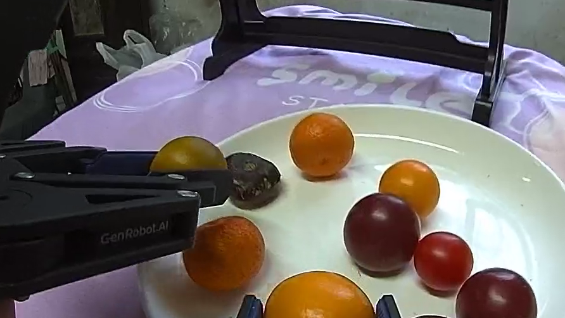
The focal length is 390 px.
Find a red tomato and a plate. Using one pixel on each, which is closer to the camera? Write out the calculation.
Red tomato: pixel (443, 261), depth ≈ 18.2 cm
Plate: pixel (506, 203), depth ≈ 23.8 cm
Comparison: 18.2 < 23.8
Closer: red tomato
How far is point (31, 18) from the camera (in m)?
0.069
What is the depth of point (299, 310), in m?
0.111
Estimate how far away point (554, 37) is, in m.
0.786
